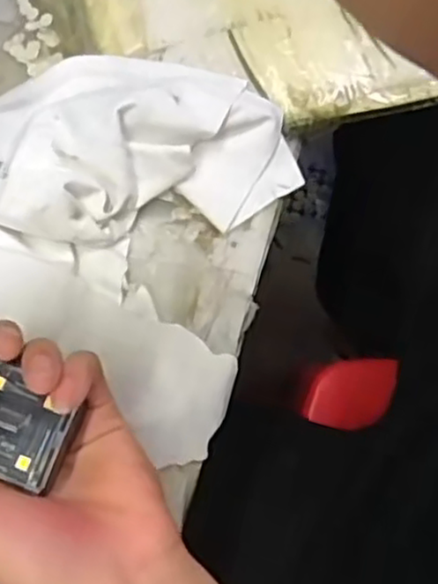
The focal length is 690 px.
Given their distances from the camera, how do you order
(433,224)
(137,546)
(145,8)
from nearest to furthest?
(137,546) → (145,8) → (433,224)

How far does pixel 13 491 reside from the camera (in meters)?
0.278

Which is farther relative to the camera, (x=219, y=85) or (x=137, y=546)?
(x=219, y=85)

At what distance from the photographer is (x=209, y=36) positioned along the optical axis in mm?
417

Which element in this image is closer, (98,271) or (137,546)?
(137,546)

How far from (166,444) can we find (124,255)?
0.105 m

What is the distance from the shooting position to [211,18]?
416mm

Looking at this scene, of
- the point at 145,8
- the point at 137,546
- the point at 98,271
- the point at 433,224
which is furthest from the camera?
the point at 433,224

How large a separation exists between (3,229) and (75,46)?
0.134 meters

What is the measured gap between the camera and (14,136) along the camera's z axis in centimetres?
38.3

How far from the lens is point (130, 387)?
0.367 meters

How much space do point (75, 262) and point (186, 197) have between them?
0.073 metres

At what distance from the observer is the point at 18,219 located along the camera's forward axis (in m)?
0.366

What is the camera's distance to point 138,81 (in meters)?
0.384

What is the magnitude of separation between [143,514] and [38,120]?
22.2 centimetres

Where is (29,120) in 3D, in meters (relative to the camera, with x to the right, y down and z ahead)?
(-0.110, -0.100, 0.385)

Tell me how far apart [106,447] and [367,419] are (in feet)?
1.255

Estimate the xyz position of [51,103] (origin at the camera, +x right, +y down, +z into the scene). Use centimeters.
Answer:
(-9.8, -11.0, 38.7)

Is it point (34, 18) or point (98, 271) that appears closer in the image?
point (98, 271)

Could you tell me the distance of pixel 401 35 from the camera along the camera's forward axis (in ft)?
0.694

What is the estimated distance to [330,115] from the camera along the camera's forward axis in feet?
1.373

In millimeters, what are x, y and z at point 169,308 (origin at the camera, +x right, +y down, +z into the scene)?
(-28, 8, 392)

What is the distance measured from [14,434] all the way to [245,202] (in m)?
0.188
